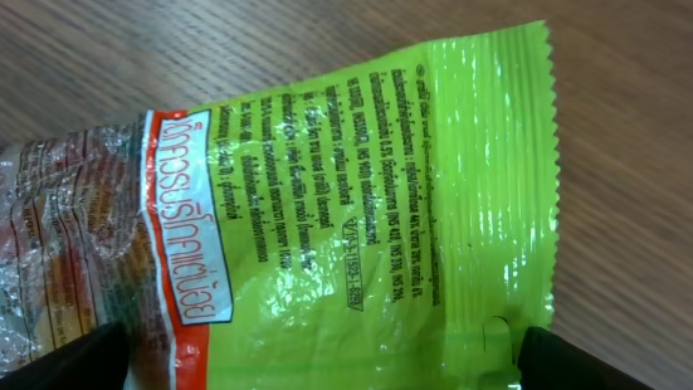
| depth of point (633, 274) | 11 cm |
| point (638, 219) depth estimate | 11 cm |
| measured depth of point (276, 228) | 9 cm |
